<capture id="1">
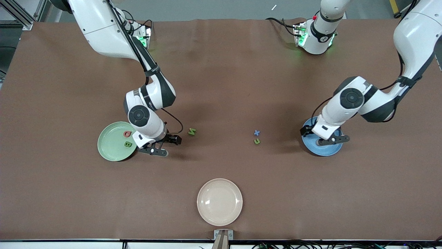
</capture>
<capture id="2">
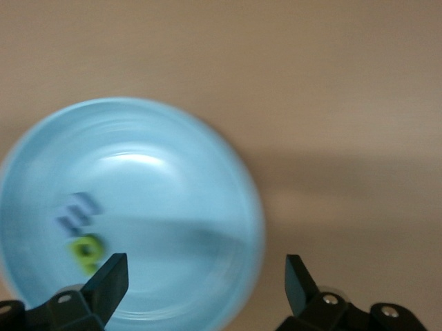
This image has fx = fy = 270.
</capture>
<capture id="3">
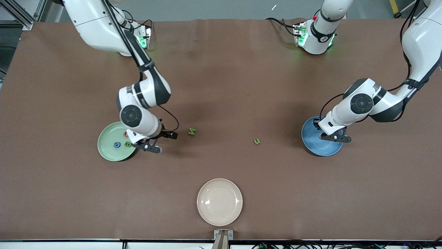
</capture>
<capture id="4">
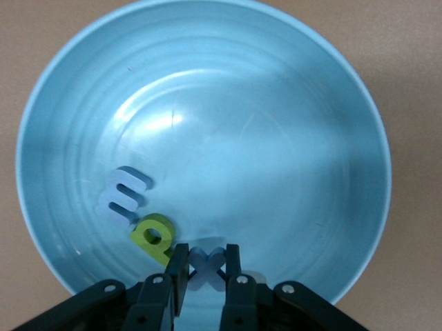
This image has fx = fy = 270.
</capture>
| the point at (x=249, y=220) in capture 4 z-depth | 17 centimeters |
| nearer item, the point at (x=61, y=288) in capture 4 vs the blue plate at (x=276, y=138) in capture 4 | the blue plate at (x=276, y=138) in capture 4 |
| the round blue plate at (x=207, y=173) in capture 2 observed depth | 21 centimeters |
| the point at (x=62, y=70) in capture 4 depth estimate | 13 centimeters |
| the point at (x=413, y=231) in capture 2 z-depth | 22 centimeters |
